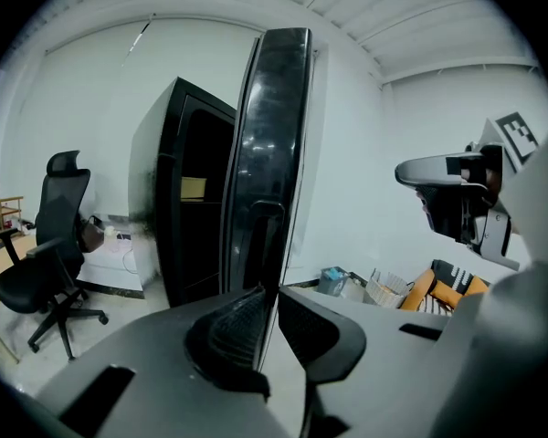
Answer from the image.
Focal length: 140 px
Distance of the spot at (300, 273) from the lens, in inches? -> 48.7 inches
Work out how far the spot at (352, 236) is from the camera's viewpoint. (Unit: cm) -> 137.4 centimeters
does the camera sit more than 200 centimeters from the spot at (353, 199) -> nope
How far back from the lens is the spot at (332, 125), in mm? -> 1008 millimeters
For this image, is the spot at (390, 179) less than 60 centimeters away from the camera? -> nope
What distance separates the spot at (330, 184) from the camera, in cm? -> 113.5 centimeters
